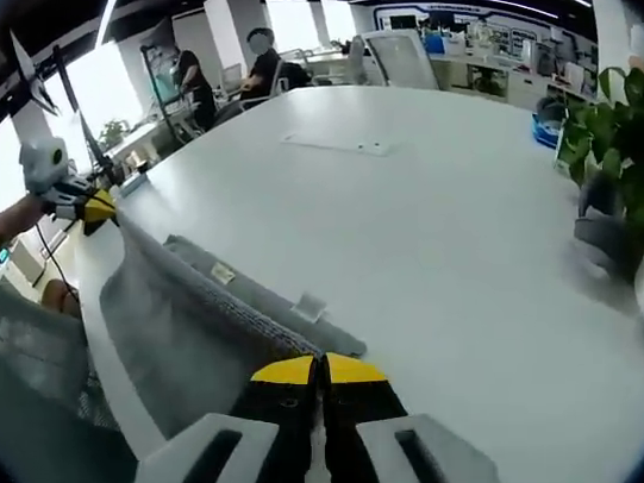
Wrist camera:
Query: Does the point at column 349, row 372 sit beyond the 5 centimetres mark from the camera?
Result: Yes
Query: Depth to the point at column 333, row 183, please.
Result: ~38.9 centimetres
Query: Roughly how far is the point at column 349, row 372 from the point at column 162, row 394 in the actual scene?
Result: ~22.4 centimetres
